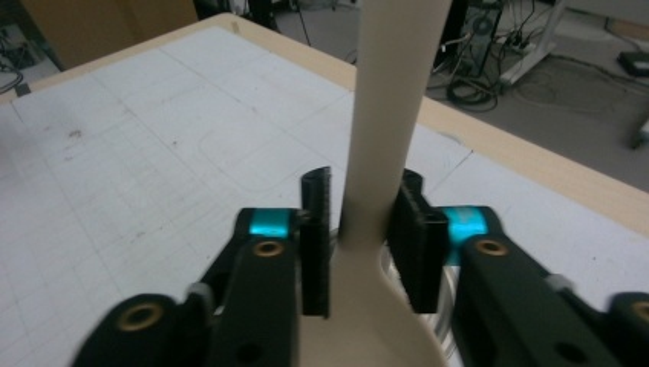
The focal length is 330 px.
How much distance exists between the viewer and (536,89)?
1.589 metres

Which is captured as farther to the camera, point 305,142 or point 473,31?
point 473,31

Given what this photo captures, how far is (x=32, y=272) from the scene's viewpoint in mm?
319

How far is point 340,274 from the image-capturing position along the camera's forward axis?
4.11 inches

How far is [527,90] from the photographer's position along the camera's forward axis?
158.7 cm

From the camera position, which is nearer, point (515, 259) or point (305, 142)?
point (515, 259)

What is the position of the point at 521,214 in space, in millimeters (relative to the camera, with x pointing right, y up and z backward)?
(199, -32, -335)

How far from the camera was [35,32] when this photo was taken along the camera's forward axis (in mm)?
1863

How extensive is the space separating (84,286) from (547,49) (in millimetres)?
2109

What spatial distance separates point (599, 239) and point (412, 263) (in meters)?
0.334

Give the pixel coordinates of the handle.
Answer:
(386,115)

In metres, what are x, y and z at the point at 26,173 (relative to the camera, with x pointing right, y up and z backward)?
(-0.377, 0.012, -0.419)

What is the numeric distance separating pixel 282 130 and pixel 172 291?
239 millimetres

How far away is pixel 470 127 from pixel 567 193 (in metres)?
0.137

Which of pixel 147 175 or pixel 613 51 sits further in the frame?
pixel 613 51

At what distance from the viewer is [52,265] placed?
0.324m

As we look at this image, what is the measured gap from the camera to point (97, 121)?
0.489 meters

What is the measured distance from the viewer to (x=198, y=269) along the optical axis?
1.026 ft
